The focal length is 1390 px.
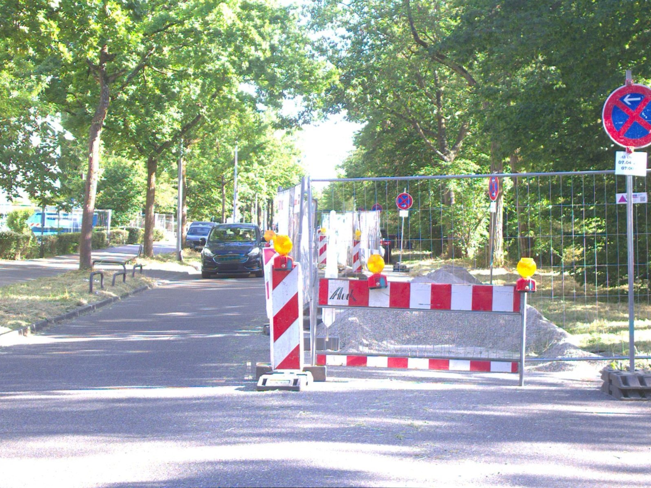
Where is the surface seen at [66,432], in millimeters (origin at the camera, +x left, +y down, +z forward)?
(1958, 1411, 10496)

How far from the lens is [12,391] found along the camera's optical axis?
13478mm

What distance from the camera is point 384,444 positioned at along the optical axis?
987 centimetres

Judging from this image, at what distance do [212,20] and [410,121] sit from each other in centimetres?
2294

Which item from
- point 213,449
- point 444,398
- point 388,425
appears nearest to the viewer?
point 213,449

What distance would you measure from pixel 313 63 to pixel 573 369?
111 ft

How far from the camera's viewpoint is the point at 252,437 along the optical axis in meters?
10.1

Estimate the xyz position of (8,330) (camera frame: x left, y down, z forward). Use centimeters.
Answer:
(435, 119, 1907)

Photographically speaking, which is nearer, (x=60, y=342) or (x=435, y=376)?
(x=435, y=376)

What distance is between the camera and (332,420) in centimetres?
1100

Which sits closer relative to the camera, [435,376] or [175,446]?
[175,446]

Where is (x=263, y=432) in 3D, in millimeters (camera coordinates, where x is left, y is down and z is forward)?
(461, 1390, 10336)

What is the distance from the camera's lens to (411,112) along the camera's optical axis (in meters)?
55.6

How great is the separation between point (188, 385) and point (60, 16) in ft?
47.7

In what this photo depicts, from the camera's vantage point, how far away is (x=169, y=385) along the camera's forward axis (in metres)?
13.6

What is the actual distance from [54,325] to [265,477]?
1346cm

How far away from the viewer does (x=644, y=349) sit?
53.3ft

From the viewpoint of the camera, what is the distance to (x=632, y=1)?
19.8 m

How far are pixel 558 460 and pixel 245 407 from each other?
3.33m

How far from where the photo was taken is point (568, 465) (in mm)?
9151

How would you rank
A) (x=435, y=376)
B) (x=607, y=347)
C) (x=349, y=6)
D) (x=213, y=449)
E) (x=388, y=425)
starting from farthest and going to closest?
(x=349, y=6) > (x=607, y=347) > (x=435, y=376) > (x=388, y=425) > (x=213, y=449)

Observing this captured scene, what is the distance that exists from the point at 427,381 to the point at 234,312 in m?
11.1

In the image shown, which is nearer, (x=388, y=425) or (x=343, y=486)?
(x=343, y=486)
